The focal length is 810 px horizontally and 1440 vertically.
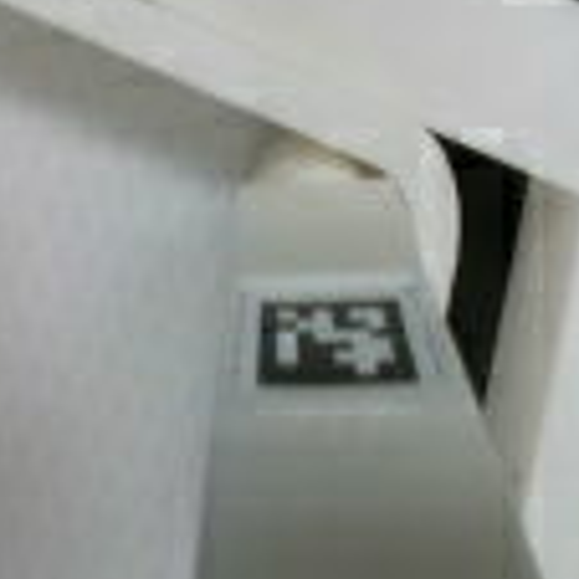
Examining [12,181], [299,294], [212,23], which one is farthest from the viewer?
[12,181]

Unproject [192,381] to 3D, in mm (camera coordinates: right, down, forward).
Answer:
(-23, 12, 194)

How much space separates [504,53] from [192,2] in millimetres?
61

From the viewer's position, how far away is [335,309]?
10.8cm

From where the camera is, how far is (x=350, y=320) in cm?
10.5

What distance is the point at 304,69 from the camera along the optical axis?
0.157 meters

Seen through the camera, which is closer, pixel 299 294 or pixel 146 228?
pixel 299 294

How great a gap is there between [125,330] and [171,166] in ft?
0.081

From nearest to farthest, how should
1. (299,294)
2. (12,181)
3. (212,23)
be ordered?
(299,294)
(212,23)
(12,181)

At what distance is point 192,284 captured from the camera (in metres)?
0.190

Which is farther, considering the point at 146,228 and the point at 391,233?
the point at 146,228

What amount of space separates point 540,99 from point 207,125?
7.3 centimetres

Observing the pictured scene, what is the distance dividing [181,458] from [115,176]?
0.137 feet

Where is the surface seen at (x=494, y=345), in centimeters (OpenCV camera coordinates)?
(5.1, 0.8, 19.9)

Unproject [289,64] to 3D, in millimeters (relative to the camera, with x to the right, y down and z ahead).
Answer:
(0, -25, 156)

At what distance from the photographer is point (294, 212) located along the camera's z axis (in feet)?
0.513

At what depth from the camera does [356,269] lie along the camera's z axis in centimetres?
11.7

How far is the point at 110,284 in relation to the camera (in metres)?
0.189

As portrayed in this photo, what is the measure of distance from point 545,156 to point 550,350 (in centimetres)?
2.5

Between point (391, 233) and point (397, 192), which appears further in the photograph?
point (397, 192)

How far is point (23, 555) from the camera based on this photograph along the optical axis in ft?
0.649

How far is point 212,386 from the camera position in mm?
194
